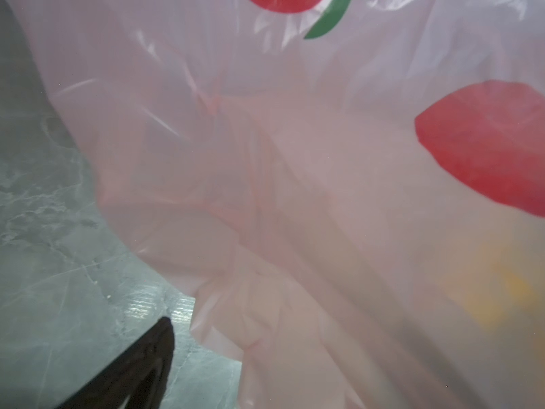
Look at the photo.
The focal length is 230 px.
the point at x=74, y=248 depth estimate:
21.3 cm
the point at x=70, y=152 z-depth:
21.0 cm
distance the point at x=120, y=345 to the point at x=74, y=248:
9.3 cm
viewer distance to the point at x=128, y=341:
22.5 cm
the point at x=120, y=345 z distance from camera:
22.3 cm
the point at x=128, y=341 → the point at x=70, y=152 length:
16.8 cm
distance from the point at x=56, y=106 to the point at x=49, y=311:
16.5 cm
